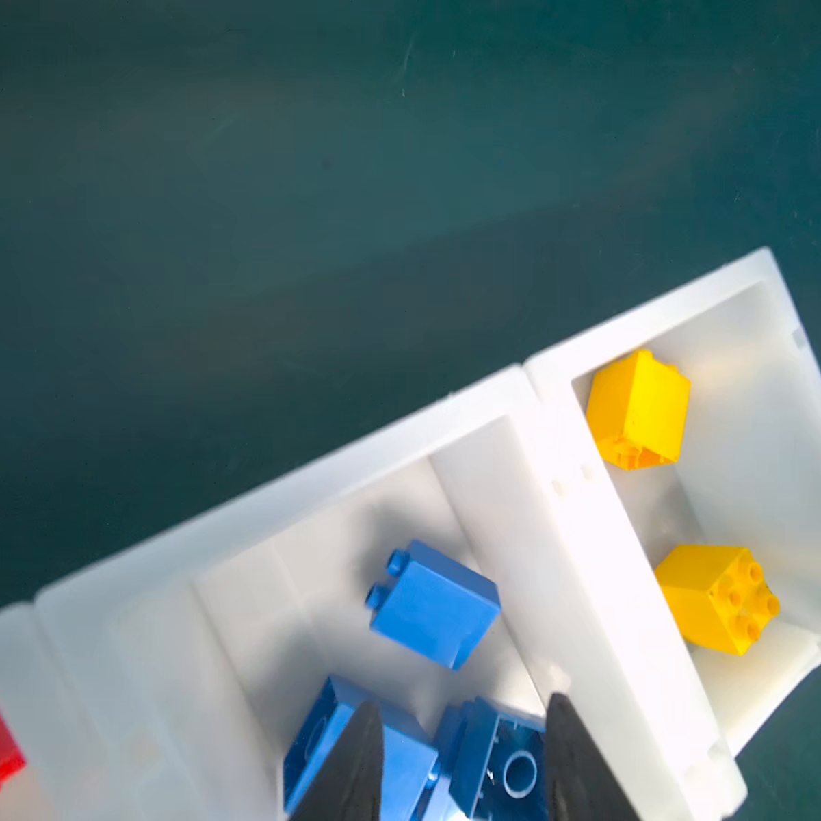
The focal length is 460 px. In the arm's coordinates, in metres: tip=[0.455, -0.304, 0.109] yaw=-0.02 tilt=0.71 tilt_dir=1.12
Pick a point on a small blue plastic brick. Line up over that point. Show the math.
Small blue plastic brick: pixel (436, 611)
Spot straight below the gripper: (386, 629)
Error right in the image: about 0.018 m
Error up in the image: about 0.004 m
Image right, in the arm's axes = (cos(yaw), sin(yaw)) = (cos(-0.02), sin(-0.02)) = (1.000, -0.020)
Image up, in the arm's axes = (-sin(yaw), cos(yaw)) = (0.020, 1.000)
Move = error right * image right + error up * image up = 0.018 * (1.000, -0.020) + 0.004 * (0.020, 1.000) = (0.018, 0.004) m
Goal = tip + move = (0.455, -0.304) + (0.018, 0.004) = (0.473, -0.300) m
Distance to move = sqrt(0.018^2 + 0.004^2) = 0.018 m
Lined up before moving (within 0.02 m)? 0.018 < 0.02, so yes
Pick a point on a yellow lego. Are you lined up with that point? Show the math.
Yellow lego: pixel (724, 603)
Spot straight below the gripper: (386, 629)
Error right in the image: about 0.140 m
Error up in the image: about 0.003 m
Image right, in the arm's axes = (cos(yaw), sin(yaw)) = (cos(-0.02), sin(-0.02)) = (1.000, -0.020)
Image up, in the arm's axes = (-sin(yaw), cos(yaw)) = (0.020, 1.000)
Move = error right * image right + error up * image up = 0.140 * (1.000, -0.020) + 0.003 * (0.020, 1.000) = (0.140, 0.000) m
Goal = tip + move = (0.455, -0.304) + (0.140, 0.000) = (0.595, -0.304) m
Distance to move = sqrt(0.140^2 + 0.000^2) = 0.140 m
Lined up (within 0.02 m)? 0.140 >= 0.02, so no
